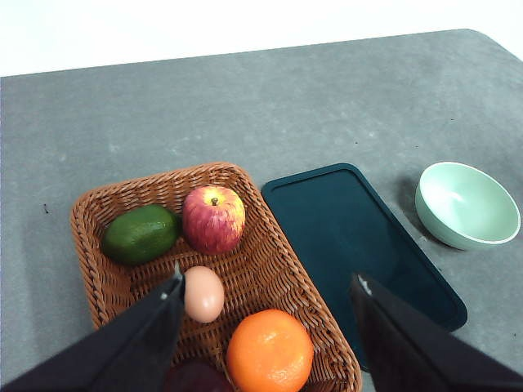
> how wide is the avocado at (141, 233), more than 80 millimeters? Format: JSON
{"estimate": false}
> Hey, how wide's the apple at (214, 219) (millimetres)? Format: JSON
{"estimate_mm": 68}
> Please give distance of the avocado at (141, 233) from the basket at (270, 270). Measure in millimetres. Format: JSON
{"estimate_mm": 142}
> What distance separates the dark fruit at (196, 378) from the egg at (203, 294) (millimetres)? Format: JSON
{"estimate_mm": 83}
